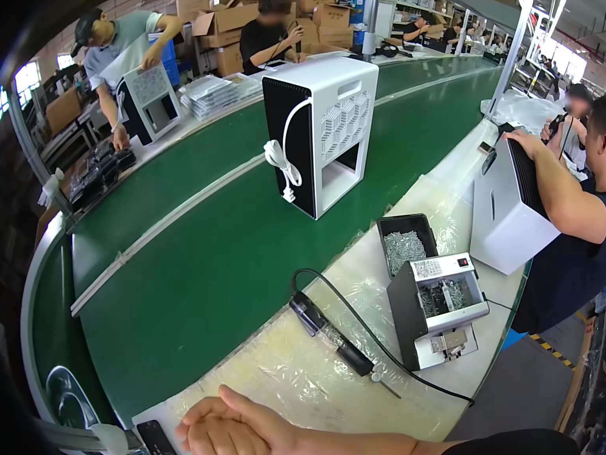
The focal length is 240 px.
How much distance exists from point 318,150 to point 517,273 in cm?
60.0

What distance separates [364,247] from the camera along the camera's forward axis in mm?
535

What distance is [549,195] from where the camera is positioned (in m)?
0.262

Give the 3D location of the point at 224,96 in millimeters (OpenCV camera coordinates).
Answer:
(-394, -599, 982)

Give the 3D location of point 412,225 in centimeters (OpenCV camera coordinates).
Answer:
(26.0, -0.5, 53.7)

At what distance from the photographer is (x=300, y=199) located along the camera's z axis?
567 mm

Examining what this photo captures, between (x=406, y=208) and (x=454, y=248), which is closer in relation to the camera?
(x=454, y=248)

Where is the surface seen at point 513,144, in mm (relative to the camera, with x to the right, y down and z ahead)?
(544, -225, 433)

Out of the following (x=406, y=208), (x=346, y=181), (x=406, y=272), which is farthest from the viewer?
(x=346, y=181)

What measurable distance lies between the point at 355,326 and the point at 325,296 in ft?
0.281

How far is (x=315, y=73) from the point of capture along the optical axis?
39.4 centimetres

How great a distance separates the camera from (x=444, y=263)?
34.4 centimetres

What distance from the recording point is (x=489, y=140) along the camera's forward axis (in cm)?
81.8

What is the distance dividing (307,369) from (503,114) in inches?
54.88

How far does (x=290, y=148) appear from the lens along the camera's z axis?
428mm

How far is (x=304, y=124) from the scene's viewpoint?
1.276 feet

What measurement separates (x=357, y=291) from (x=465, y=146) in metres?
0.784

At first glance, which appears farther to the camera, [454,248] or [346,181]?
[346,181]

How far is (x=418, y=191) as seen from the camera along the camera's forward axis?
626mm

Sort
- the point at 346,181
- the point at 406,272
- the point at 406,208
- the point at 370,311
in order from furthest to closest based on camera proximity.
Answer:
1. the point at 346,181
2. the point at 406,208
3. the point at 370,311
4. the point at 406,272

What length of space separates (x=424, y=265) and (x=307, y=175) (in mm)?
288

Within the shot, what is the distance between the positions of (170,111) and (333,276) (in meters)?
1.061
